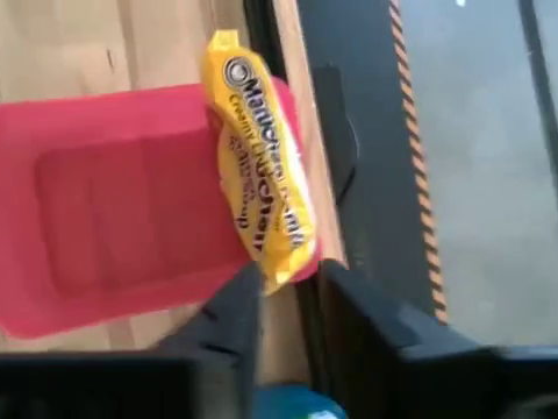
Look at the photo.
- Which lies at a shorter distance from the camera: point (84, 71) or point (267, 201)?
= point (267, 201)
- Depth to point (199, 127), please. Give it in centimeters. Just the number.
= 28.2
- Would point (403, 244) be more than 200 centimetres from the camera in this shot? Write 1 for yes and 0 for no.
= 0
